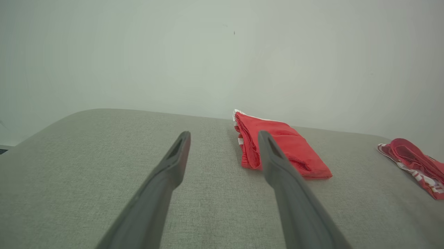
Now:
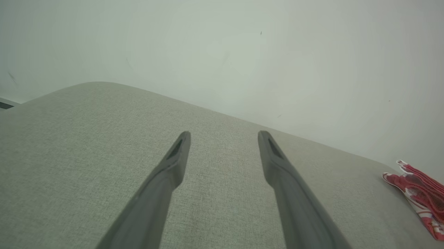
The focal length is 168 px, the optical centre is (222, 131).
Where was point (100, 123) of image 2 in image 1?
[92, 151]
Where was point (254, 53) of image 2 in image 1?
[230, 54]
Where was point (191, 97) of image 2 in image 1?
[179, 107]
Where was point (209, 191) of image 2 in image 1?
[206, 196]
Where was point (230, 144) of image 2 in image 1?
[221, 146]
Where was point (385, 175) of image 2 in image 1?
[379, 147]
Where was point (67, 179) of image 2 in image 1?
[68, 211]
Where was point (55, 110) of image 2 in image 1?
[46, 147]
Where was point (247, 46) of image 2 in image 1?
[223, 49]
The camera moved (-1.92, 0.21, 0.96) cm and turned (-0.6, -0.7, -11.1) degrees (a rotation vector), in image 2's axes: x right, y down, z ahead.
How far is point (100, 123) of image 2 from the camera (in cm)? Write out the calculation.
Same point in image 1: (92, 151)
Lens distortion: small
Without the rotation = (92, 151) rotated by (0.6, 0.7, 11.1) degrees = (94, 124)
Disparity in x = 94 − 100 = -6 px, too small to triangulate
Depth by eye ≈ 27.8 cm
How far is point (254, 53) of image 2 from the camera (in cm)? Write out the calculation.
Same point in image 1: (230, 54)
Lens distortion: small
Without the rotation = (230, 54) rotated by (0.6, 0.7, 11.1) degrees = (247, 55)
Disparity in x = 247 − 254 = -7 px, too small to triangulate
Depth by eye ≈ 55.9 cm
